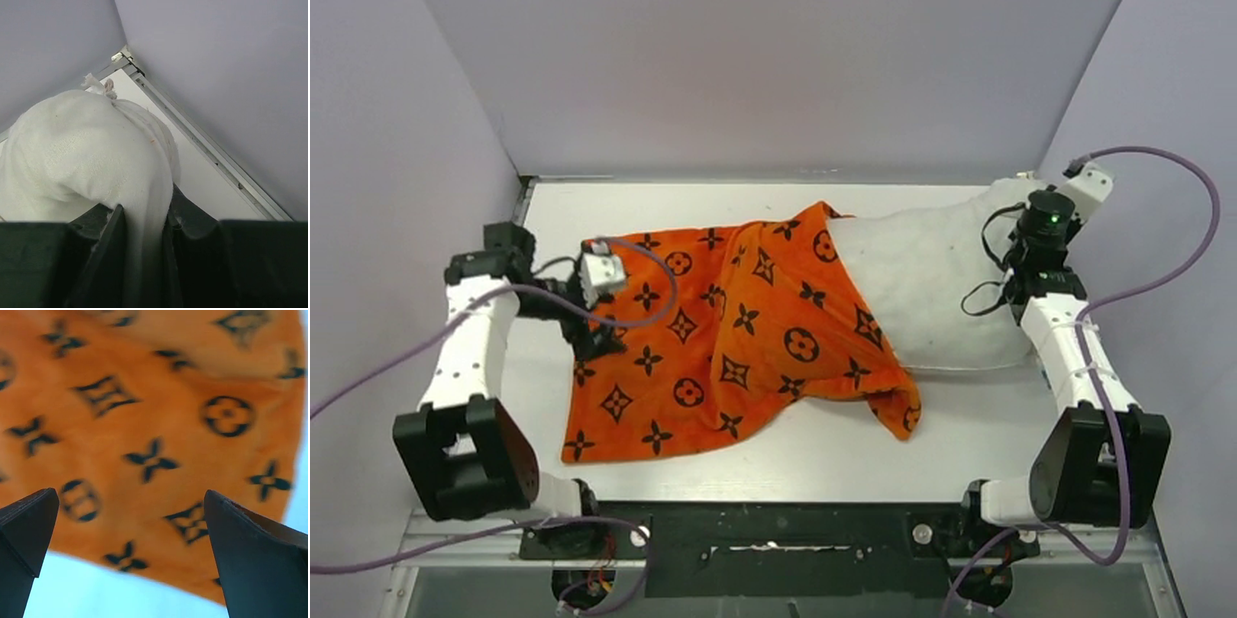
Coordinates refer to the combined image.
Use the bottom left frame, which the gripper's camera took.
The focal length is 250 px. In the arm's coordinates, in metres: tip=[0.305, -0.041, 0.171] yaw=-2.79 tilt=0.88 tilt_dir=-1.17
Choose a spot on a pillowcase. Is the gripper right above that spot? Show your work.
Pillowcase: pixel (122, 419)
Going straight down, the gripper lands at: (142, 478)
Error right in the picture: about -0.024 m
Error up in the picture: about 0.070 m
Picture right, in the arm's axes = (cos(yaw), sin(yaw)) = (cos(-2.79), sin(-2.79)) = (-0.939, -0.344)
Picture up, in the arm's axes = (-sin(yaw), cos(yaw)) = (0.344, -0.939)
Move = error right * picture right + error up * picture up = -0.024 * (-0.939, -0.344) + 0.070 * (0.344, -0.939) = (0.047, -0.057) m
Target = tip + move = (0.305, -0.041) + (0.047, -0.057) = (0.352, -0.098) m
Length of the move = sqrt(0.047^2 + (-0.057)^2) = 0.074 m
Lined up (within 0.02 m)? 0.074 >= 0.02, so no
